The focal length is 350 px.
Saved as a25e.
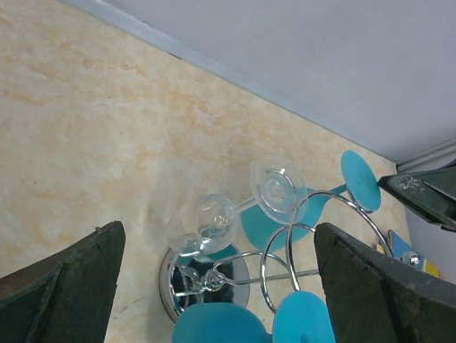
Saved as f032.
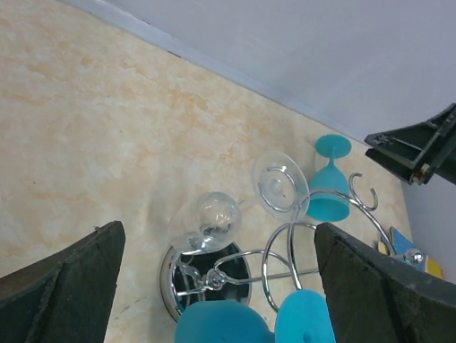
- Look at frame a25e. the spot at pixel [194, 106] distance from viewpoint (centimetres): 62.3
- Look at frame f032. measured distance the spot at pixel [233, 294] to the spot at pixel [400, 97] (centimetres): 57.4
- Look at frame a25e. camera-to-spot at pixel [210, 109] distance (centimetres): 64.3
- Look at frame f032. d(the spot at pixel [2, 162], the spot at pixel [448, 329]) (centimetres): 46.1
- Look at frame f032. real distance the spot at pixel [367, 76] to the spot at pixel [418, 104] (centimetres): 17.2
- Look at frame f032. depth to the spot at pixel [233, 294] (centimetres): 50.7
